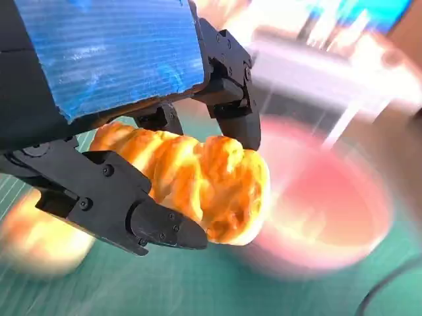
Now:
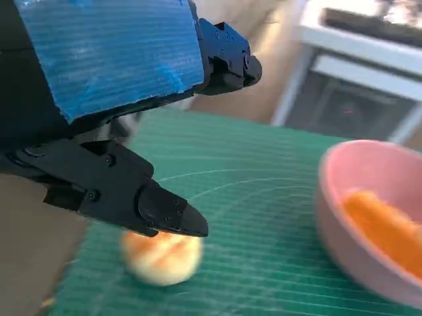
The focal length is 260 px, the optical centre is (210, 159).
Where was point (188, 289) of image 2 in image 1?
[76, 278]
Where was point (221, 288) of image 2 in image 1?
[114, 275]
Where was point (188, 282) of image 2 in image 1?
[78, 271]
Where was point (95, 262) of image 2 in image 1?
out of view
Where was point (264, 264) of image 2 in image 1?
[164, 251]
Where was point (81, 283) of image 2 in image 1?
out of view
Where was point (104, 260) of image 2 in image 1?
out of view
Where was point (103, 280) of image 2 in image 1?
out of view
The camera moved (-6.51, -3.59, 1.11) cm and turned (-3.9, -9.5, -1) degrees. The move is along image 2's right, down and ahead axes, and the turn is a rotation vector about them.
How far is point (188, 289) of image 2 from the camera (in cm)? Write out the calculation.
Match in image 1: (76, 278)
Lens distortion: small
Without the rotation = (76, 278) rotated by (3.9, 9.5, 1) degrees = (128, 248)
Disparity in x = 128 − 188 = -60 px
Pixels from centre = 128 − 210 = -82 px
Depth = (focal length × move right − pixels from centre × move ahead) / disparity = (260 × (-6.51) − (-82) × 1.11) / (-60) = (-1692.6 − (-91.02)) / (-60) = -1601.58 / (-60) = 26.7 cm
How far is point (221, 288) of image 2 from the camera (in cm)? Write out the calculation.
Match in image 1: (114, 275)
Lens distortion: small
Without the rotation = (114, 275) rotated by (3.9, 9.5, 1) degrees = (161, 249)
Disparity in x = 161 − 221 = -60 px
Pixels from centre = 161 − 210 = -49 px
Depth = (focal length × move right − pixels from centre × move ahead) / disparity = (260 × (-6.51) − (-49) × 1.11) / (-60) = (-1692.6 − (-54.39)) / (-60) = -1638.21 / (-60) = 27.3 cm
